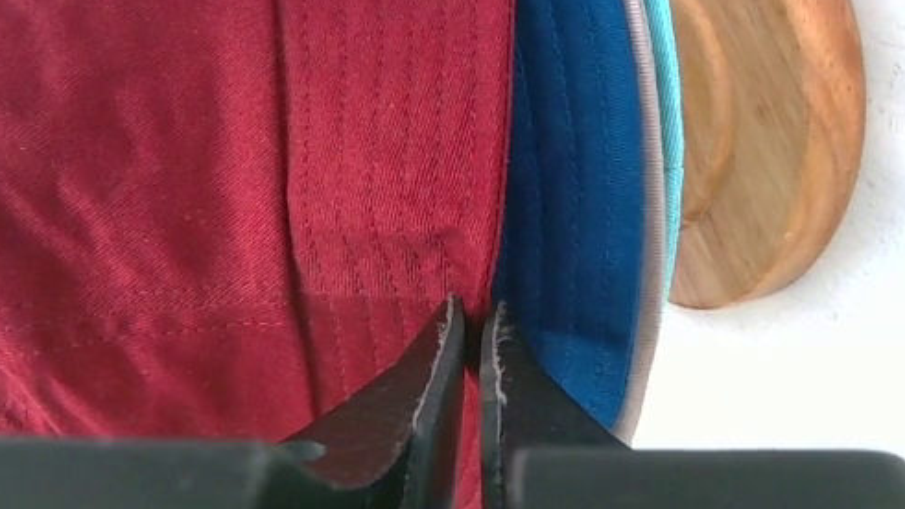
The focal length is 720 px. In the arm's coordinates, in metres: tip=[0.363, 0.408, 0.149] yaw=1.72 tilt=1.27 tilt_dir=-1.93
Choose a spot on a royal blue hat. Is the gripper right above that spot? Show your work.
Royal blue hat: pixel (570, 260)
Going straight down, the gripper lands at: (476, 320)
Error right in the picture ≈ 0.014 m
Error up in the picture ≈ 0.017 m
Picture right, in the arm's axes = (cos(yaw), sin(yaw)) = (cos(1.72), sin(1.72)) = (-0.149, 0.989)
Picture up, in the arm's axes = (-sin(yaw), cos(yaw)) = (-0.989, -0.149)
Move = error right × picture right + error up × picture up = 0.014 × (-0.149, 0.989) + 0.017 × (-0.989, -0.149) = (-0.019, 0.011) m
Goal = tip + move = (0.363, 0.408) + (-0.019, 0.011) = (0.344, 0.419) m
Distance to move = √((-0.019)² + 0.011²) = 0.022 m
Lined up (within 0.02 m)? 0.022 ≥ 0.02, so no
